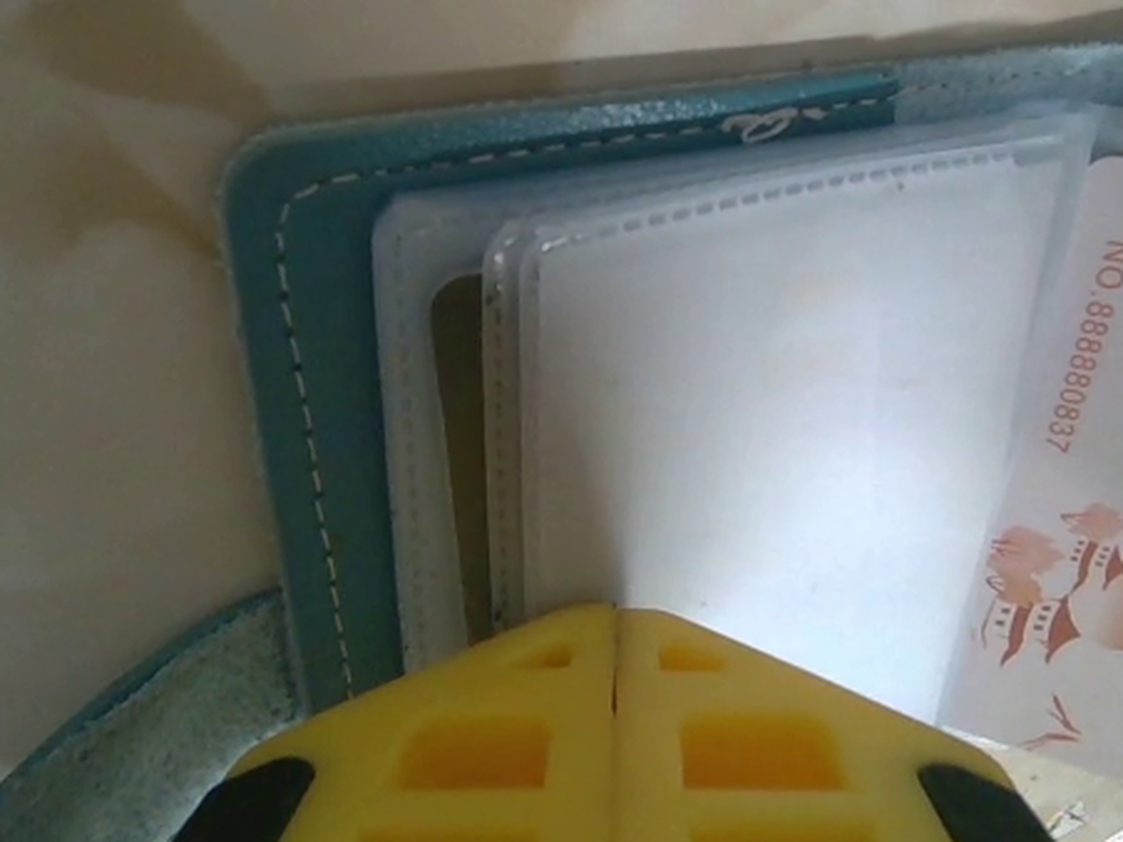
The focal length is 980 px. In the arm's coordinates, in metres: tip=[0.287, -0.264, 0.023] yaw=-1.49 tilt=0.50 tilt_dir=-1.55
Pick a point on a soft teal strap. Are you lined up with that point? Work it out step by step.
Soft teal strap: at (90, 808)
Where the gripper would land: (568, 590)
Error right in the image ≈ -0.046 m
Error up in the image ≈ 0.004 m
Image right, in the arm's axes = (cos(yaw), sin(yaw)) = (cos(-1.49), sin(-1.49)) = (0.081, -0.997)
Image up, in the arm's axes = (-sin(yaw), cos(yaw)) = (0.997, 0.081)
Move = error right × image right + error up × image up = -0.046 × (0.081, -0.997) + 0.004 × (0.997, 0.081) = (0.000, 0.046) m
New position = tip + move = (0.287, -0.264) + (0.000, 0.046) = (0.287, -0.218) m
Distance to move = √(0.000² + 0.046²) = 0.046 m
Lined up (within 0.02 m)? 0.046 ≥ 0.02, so no
